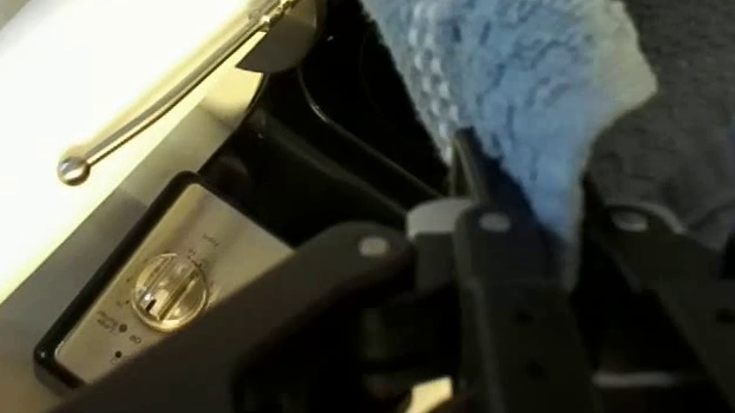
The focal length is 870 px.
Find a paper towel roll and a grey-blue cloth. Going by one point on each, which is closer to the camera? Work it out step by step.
Paper towel roll: at (139, 11), depth ≈ 54.5 cm
Grey-blue cloth: at (485, 43), depth ≈ 15.0 cm
Comparison: 15.0 < 54.5
Answer: grey-blue cloth
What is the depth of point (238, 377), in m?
0.095
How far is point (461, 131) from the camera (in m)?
0.156
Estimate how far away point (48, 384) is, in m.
0.586
